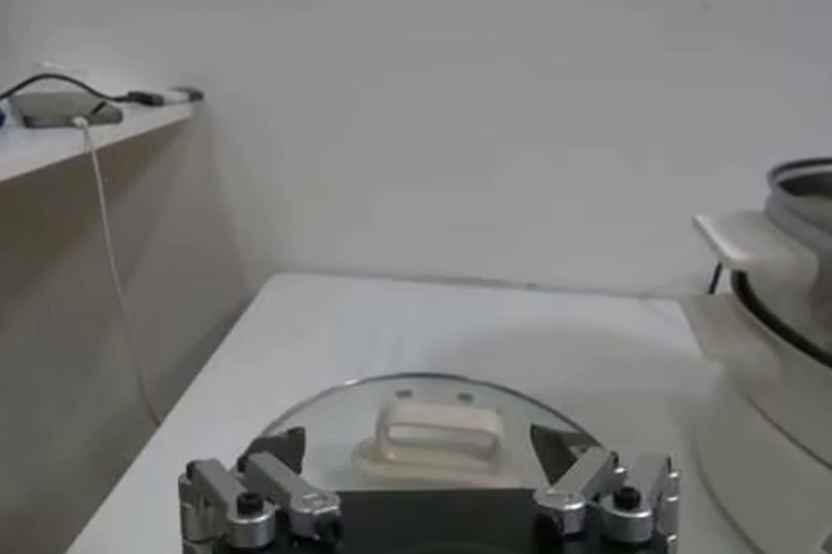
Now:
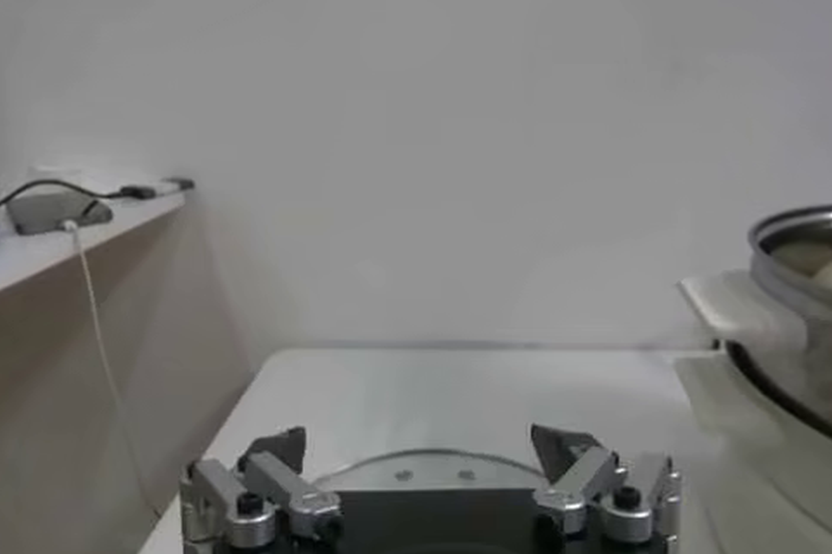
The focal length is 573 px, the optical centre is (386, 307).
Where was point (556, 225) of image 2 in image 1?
[567, 166]
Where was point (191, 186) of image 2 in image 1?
[200, 97]
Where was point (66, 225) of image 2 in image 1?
[76, 122]
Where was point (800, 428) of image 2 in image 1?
[798, 358]
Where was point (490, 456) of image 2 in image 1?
[492, 384]
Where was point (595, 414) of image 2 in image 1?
[590, 353]
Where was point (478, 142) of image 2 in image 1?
[498, 74]
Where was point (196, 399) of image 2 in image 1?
[193, 317]
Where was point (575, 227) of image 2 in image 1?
[586, 170]
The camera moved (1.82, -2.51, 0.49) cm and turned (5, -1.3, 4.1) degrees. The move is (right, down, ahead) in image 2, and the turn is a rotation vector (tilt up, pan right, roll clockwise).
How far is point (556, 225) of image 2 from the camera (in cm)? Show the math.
Match in image 1: (567, 166)
Lens distortion: small
Corrected for the turn = (567, 166) rotated by (-5, 1.3, -4.1) degrees = (569, 204)
Disparity in y = 204 − 225 = -21 px
Pixels from centre = 204 − 307 = -103 px
Depth = (focal length × move down − pixels from centre × move ahead) ÷ disparity = (573 × (-2.51) − (-103) × 0.49) ÷ (-21) = (-1438.23 − (-50.47)) ÷ (-21) = -1387.76 ÷ (-21) = 66.1 cm
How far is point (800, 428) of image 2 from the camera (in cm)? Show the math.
Match in image 1: (798, 358)
Lens distortion: small
Corrected for the turn = (798, 358) rotated by (-5, 1.3, -4.1) degrees = (827, 379)
Disparity in y = 379 − 428 = -49 px
Pixels from centre = 379 − 307 = 72 px
Depth = (focal length × move down − pixels from centre × move ahead) ÷ disparity = (573 × (-2.51) − 72 × 0.49) ÷ (-49) = (-1438.23 − 35.28) ÷ (-49) = -1473.51 ÷ (-49) = 30.1 cm
